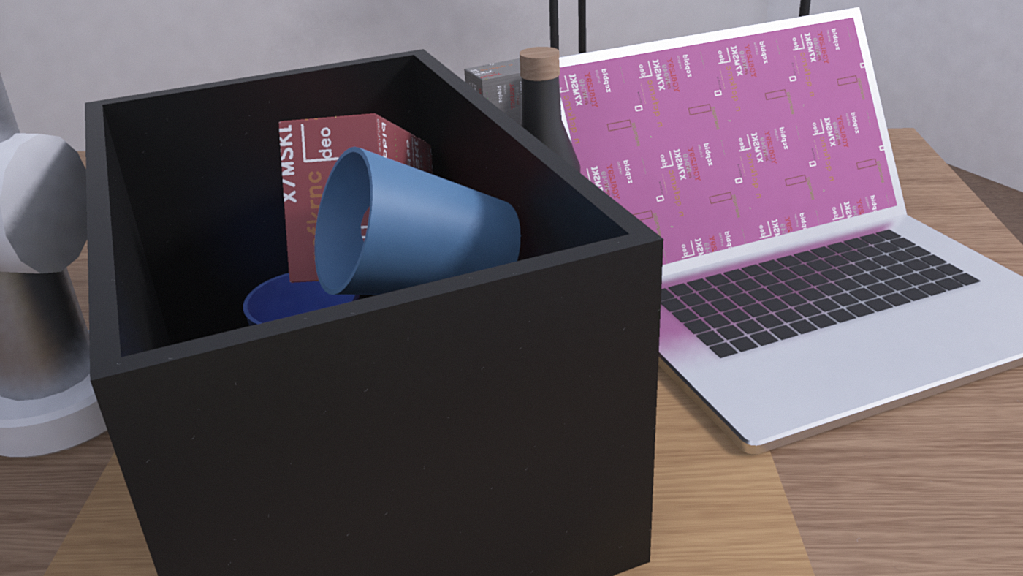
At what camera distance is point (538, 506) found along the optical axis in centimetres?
49.2

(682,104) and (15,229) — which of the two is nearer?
(15,229)

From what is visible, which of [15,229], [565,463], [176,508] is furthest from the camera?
[15,229]

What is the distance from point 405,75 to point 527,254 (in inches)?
9.11

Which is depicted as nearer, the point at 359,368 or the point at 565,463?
the point at 359,368

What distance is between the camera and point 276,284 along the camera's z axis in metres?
0.705

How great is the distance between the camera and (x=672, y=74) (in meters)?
0.836

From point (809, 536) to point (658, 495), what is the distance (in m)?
0.097

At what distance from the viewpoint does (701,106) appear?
0.844 metres

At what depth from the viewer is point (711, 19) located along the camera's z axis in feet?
11.768

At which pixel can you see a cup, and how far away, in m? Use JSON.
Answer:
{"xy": [405, 227], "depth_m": 0.507}

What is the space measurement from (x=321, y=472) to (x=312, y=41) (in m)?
2.645

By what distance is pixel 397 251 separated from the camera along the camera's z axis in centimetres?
50.8

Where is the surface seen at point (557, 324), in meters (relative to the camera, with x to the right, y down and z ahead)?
(0.022, 0.018, 0.439)

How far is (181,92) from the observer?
67.8 cm

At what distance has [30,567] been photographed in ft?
1.878

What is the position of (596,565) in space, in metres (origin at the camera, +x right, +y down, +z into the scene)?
(0.050, 0.162, 0.533)

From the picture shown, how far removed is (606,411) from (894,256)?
0.472 meters
